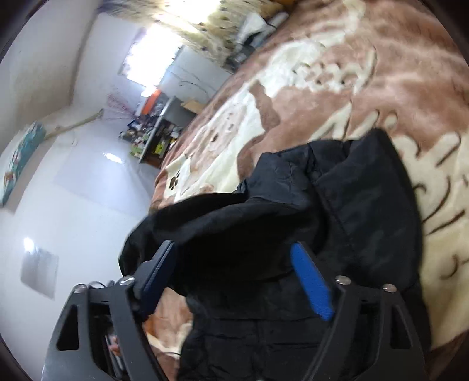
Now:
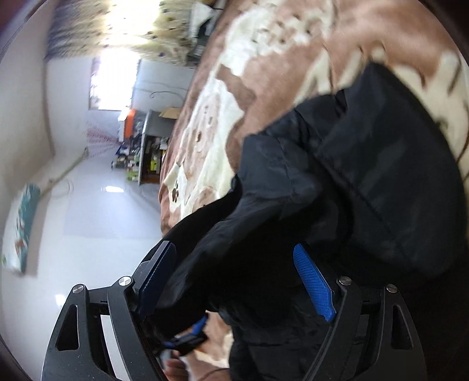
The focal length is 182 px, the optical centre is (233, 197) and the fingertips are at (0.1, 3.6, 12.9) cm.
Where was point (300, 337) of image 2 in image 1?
[260, 333]
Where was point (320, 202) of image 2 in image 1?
[309, 214]
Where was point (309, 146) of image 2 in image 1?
[311, 176]
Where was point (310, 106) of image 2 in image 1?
[321, 145]
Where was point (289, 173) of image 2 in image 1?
[291, 189]
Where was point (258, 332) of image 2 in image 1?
[218, 323]
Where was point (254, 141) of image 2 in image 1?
[269, 158]
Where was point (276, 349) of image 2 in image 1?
[232, 342]
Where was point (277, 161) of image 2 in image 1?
[284, 178]
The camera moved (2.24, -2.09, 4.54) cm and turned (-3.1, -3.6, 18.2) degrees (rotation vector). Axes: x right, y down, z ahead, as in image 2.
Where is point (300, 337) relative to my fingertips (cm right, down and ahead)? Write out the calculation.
Same point in image 1: (260, 333)
Lens distortion: too large to triangulate
Depth by eye: about 18.5 cm
Right of the camera: about 9.4 cm
Down from the camera: about 19.7 cm
Offset = (right, down, depth) - fingertips = (9.4, 19.7, 18.5) - (0.1, 3.6, 12.9) = (9.3, 16.1, 5.6) cm
Between the fingers? no
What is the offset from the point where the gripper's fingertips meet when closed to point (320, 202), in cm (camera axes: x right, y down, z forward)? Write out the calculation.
Same point in image 1: (309, 214)
Lens distortion: small
Without the rotation = (309, 214) rotated by (3.1, 3.6, -18.2) degrees = (323, 178)
Shift in y = 178 - 202 = -24 px
Pixels from centre = 178 - 197 = -19 px
Depth = (focal length * move down - pixels from centre * move ahead) / shift = (182 * (-2.09) - (-19) * 4.54) / (-24) = (-380.38 - (-86.26)) / (-24) = -294.12 / (-24) = 12.3 cm
Right of the camera: about 6.4 cm
Down from the camera: about 0.3 cm
Offset = (right, down, depth) - fingertips = (6.4, 0.3, 12.3) - (0.1, 3.6, 12.9) = (6.3, -3.3, -0.6) cm
Between the fingers? no
